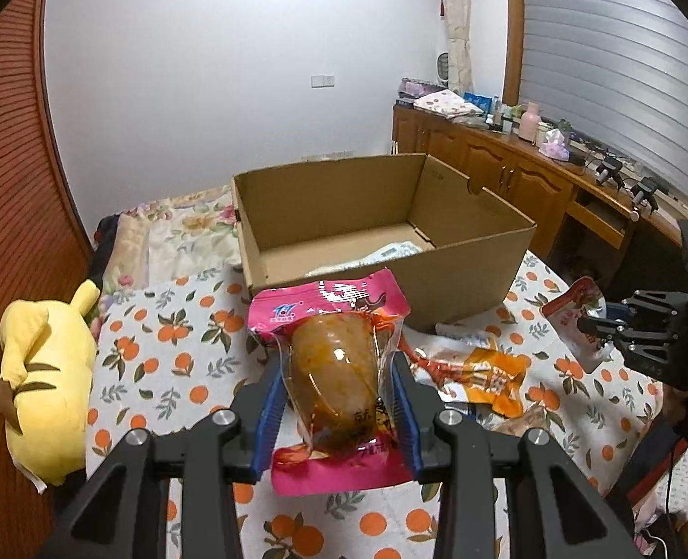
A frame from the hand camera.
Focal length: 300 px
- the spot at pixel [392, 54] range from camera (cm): 196
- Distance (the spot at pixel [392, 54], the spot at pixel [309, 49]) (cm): 71
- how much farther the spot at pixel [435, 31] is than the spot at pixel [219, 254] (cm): 97
